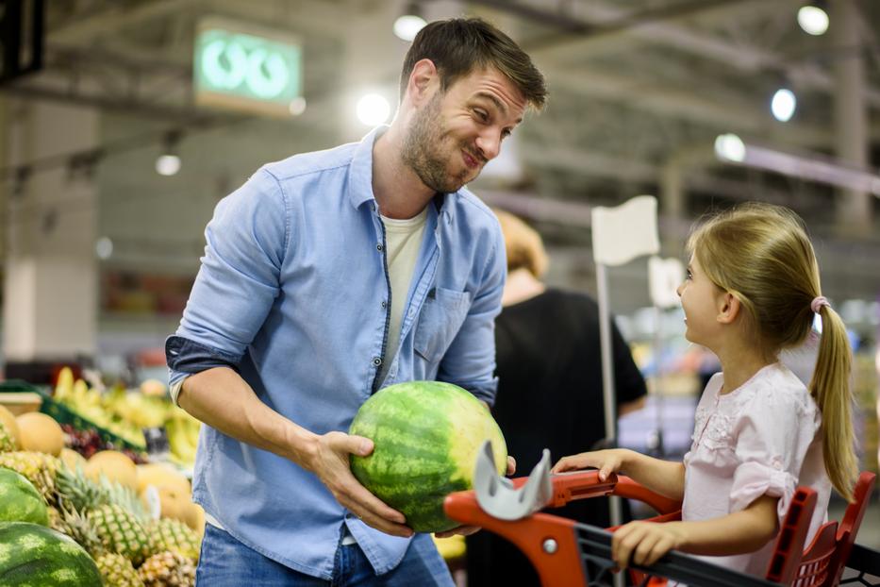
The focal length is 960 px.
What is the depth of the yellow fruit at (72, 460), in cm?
286.1
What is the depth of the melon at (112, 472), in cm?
294.5
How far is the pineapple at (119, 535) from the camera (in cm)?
237.1
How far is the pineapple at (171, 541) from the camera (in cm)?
256.6
